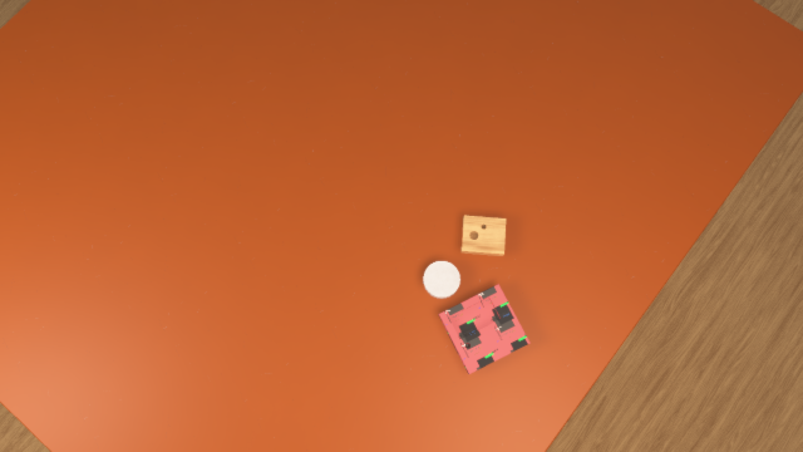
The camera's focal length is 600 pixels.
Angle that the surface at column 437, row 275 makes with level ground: 0 deg
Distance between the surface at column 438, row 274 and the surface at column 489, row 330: 11 cm
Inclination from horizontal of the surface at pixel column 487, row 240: 0 deg
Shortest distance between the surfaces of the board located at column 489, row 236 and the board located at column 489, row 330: 4 cm
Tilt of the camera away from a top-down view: 14 deg
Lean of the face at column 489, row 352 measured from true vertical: 90 deg
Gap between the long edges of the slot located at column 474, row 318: 3 cm
